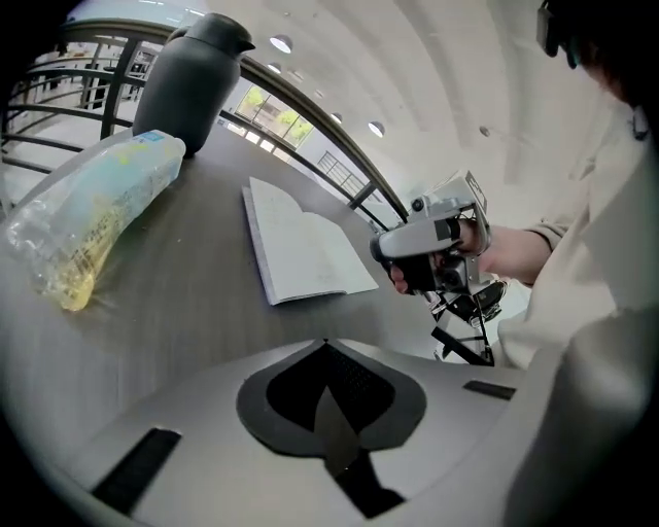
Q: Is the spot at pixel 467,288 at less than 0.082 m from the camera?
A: no
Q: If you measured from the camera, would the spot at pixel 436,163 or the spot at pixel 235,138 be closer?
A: spot at pixel 235,138
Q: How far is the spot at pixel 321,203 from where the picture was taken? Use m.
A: 0.52
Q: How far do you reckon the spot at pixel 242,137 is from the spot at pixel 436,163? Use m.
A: 4.85
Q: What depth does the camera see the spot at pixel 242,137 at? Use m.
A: 0.43
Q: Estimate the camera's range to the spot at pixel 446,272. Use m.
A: 0.17
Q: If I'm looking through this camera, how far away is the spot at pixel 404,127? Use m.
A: 3.94
